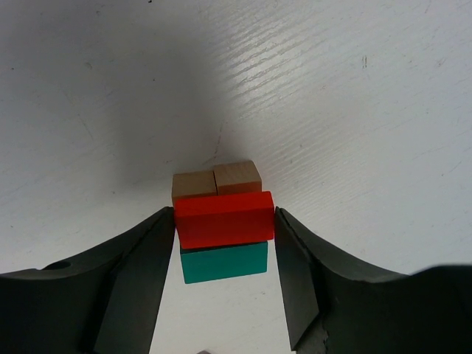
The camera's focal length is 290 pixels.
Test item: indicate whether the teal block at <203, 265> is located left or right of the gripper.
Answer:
From the hand's current position, the teal block at <203, 265> is to the left.
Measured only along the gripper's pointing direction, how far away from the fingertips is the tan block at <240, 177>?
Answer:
Only counting the approach direction, the tan block at <240, 177> is forward of the fingertip plane by 0.022 m.
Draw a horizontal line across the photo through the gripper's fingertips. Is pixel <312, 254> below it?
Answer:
Yes.
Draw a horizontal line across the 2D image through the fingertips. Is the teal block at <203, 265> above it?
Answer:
No.
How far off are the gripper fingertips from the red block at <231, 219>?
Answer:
The distance from the fingertips to the red block at <231, 219> is 0.006 m.
